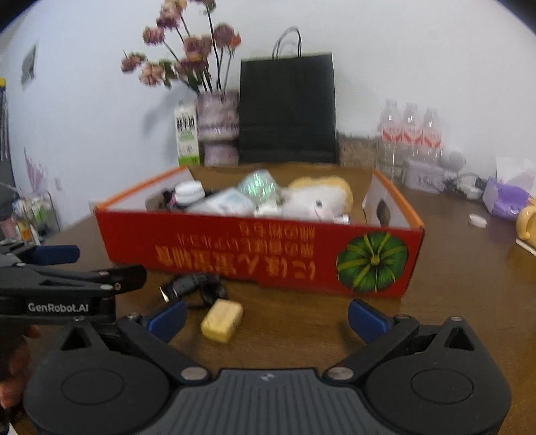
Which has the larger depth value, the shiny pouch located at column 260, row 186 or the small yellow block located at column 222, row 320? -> That would be the shiny pouch.
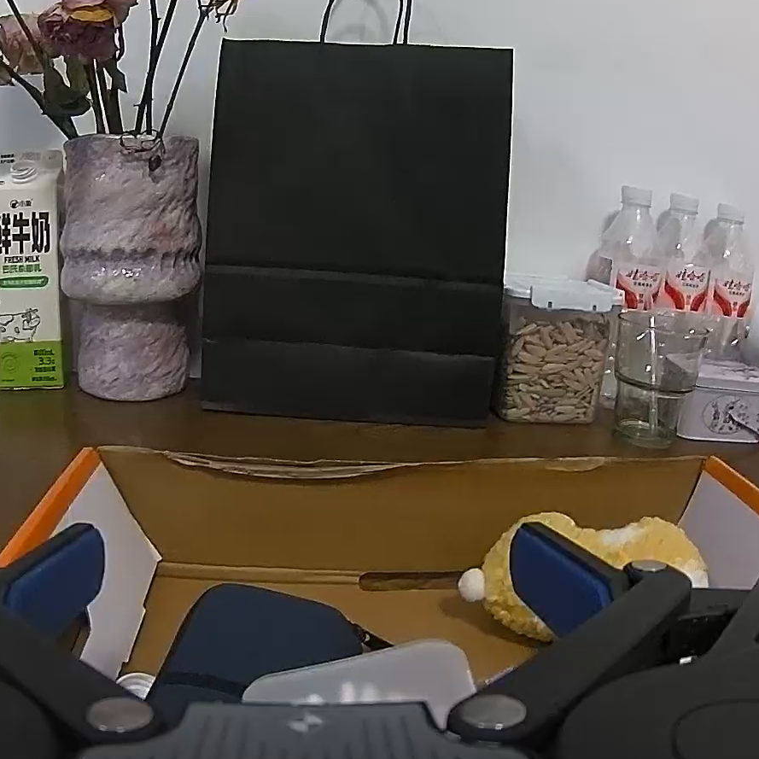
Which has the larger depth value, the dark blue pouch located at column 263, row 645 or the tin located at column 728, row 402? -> That would be the tin.
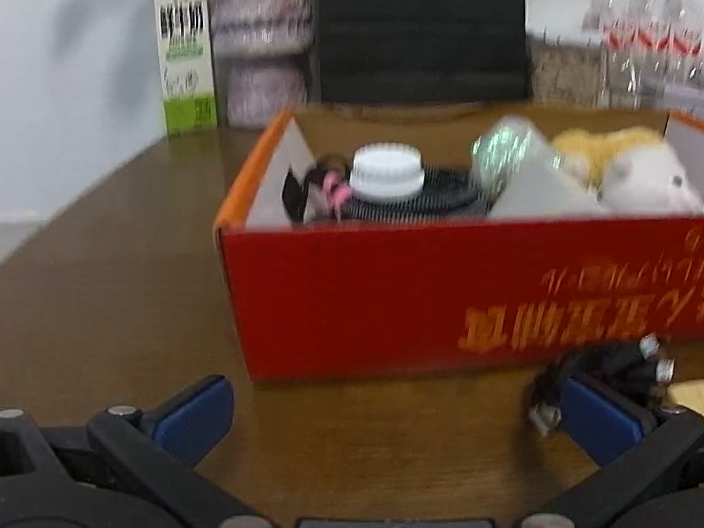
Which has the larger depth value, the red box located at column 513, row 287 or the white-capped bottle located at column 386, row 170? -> That would be the white-capped bottle.
